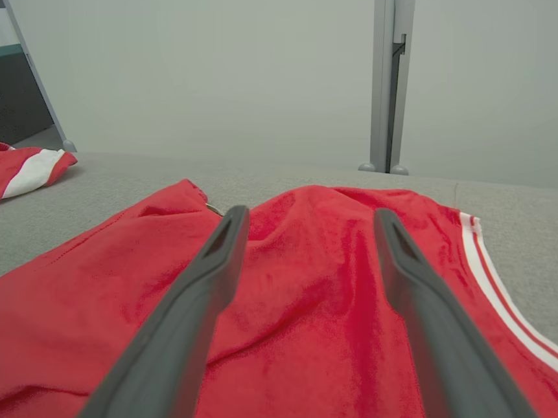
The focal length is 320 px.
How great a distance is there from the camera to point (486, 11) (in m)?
0.457

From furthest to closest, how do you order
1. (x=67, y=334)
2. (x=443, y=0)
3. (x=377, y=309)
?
(x=443, y=0)
(x=67, y=334)
(x=377, y=309)

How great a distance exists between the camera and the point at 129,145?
3.158 feet

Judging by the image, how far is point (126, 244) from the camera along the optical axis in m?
0.254

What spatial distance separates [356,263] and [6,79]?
7.910ft

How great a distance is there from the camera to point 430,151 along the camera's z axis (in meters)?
0.612

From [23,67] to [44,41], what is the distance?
1.413 m

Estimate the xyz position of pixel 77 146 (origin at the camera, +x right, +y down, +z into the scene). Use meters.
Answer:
(-0.643, -0.202, 1.068)

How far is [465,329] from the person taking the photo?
0.063 meters

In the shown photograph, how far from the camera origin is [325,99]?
25.53 inches

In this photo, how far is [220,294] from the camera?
83mm

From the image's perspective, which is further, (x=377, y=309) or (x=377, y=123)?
(x=377, y=123)

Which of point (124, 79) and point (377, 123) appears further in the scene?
point (124, 79)

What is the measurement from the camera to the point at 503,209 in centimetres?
29.2

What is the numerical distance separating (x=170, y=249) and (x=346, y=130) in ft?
1.697

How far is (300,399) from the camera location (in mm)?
164

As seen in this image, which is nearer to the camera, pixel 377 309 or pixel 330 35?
pixel 377 309

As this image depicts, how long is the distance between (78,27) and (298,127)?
0.617 m

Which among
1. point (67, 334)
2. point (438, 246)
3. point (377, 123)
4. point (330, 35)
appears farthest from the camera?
point (377, 123)

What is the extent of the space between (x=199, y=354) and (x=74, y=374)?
162 mm

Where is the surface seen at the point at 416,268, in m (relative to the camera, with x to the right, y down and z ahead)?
(0.035, 0.015, 0.078)

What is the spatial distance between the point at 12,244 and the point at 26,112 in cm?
214.7

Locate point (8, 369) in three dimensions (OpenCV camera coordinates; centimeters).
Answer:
(-15.4, 9.1, 19.1)
